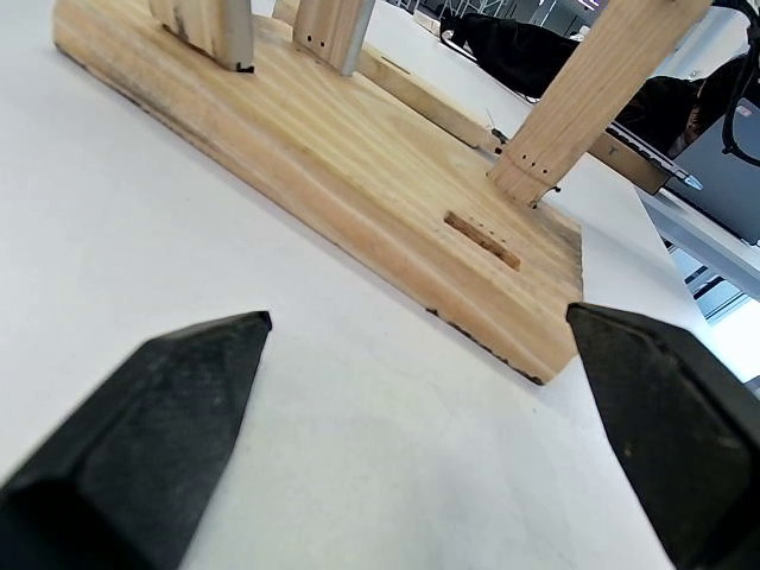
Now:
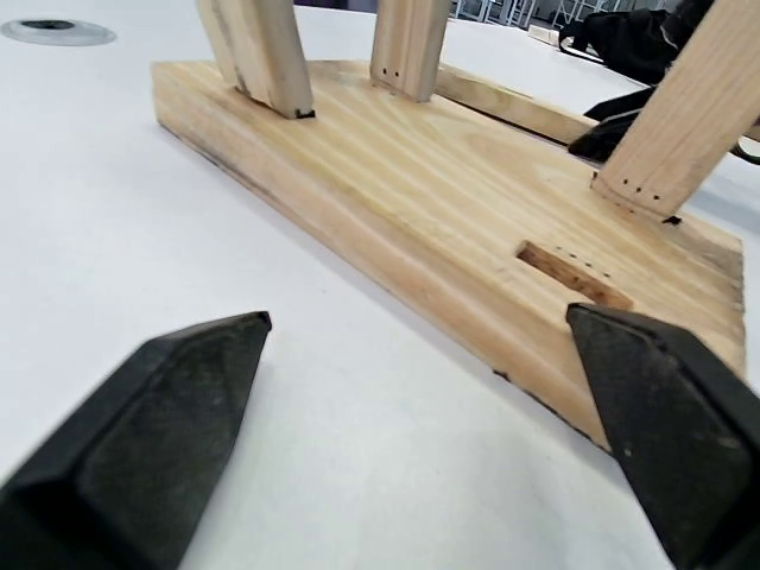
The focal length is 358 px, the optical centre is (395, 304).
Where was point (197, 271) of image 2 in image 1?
[46, 172]
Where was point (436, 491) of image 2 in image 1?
[302, 368]
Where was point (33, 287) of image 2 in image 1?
out of view
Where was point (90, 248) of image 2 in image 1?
out of view
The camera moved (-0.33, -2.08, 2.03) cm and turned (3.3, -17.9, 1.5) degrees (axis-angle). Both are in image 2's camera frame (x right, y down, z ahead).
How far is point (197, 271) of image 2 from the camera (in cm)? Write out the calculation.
In image 1: (46, 172)
Lens distortion: small
With the camera's turn undone = (46, 172) rotated by (-3.3, 17.9, -1.5) degrees = (219, 225)
Shift in y = 225 - 271 = -46 px
Pixels from centre = 225 - 304 = -79 px
Depth = (focal length · move down - pixels from centre · move ahead) / shift = (358 · (-2.08) - (-79) · 2.03) / (-46) = (-744.64 - (-160.37)) / (-46) = -584.27 / (-46) = 12.7 cm
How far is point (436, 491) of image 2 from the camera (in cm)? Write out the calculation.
In image 1: (302, 368)
Lens distortion: small
With the camera's turn undone = (302, 368) rotated by (-3.3, 17.9, -1.5) degrees = (417, 388)
Shift in y = 388 - 491 = -103 px
Pixels from centre = 388 - 304 = 84 px
Depth = (focal length · move down - pixels from centre · move ahead) / shift = (358 · (-2.08) - 84 · 2.03) / (-103) = (-744.64 - 170.52) / (-103) = -915.16 / (-103) = 8.9 cm
